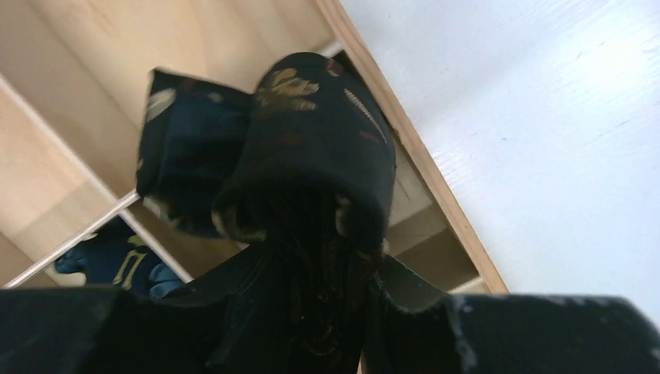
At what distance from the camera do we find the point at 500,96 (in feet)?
0.538

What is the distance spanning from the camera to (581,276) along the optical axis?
19.9 centimetres

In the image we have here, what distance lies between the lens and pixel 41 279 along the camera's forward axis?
193 mm

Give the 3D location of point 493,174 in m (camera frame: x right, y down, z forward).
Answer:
(0.084, -0.009, 0.178)

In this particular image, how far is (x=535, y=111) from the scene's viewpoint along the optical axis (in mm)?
166

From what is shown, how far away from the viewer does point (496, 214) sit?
186 millimetres

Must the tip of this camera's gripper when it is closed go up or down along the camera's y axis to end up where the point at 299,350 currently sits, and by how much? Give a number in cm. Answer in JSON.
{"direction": "down", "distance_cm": 3.9}

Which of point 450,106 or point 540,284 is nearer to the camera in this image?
point 450,106

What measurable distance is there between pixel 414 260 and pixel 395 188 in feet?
0.132

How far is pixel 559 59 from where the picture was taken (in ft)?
0.518

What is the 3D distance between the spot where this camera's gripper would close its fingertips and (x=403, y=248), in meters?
0.063

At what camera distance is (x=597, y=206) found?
0.602 feet

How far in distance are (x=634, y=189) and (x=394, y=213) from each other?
0.427 feet

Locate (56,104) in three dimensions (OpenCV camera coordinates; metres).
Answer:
(-0.110, -0.034, 0.132)

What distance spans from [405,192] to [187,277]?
112 millimetres

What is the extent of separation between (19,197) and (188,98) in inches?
5.73

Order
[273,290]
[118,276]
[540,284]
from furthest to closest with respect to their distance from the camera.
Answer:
[540,284] → [118,276] → [273,290]

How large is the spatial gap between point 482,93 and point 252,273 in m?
0.139

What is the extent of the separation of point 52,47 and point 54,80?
0.021 metres

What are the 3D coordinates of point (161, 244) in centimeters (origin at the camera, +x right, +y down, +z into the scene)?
(-7.3, 2.2, 14.1)

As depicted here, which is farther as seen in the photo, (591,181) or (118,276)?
(591,181)

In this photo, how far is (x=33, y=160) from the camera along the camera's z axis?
0.175 meters

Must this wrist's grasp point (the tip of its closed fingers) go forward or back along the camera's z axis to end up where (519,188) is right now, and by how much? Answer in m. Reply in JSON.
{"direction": "forward", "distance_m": 0.031}

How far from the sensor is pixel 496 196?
182 millimetres

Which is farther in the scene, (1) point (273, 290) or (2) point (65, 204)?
(2) point (65, 204)

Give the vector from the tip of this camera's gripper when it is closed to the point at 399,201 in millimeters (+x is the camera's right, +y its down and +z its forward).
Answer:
(39, -11, 31)

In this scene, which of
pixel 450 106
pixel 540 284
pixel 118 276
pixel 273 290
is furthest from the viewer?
pixel 540 284
